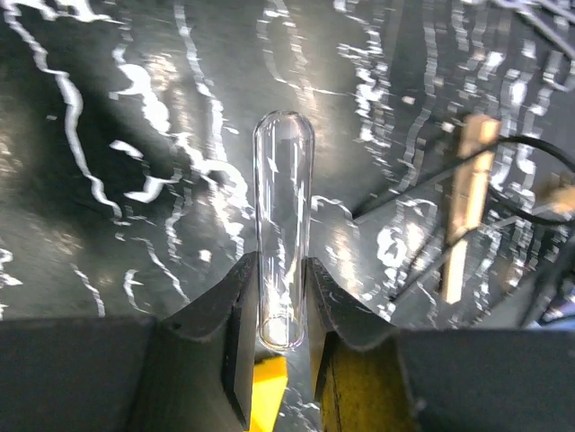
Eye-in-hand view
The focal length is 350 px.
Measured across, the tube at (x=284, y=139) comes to 1.9 centimeters.
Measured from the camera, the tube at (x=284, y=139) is 10.7 centimeters away.
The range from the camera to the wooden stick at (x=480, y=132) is 24.7 centimeters.
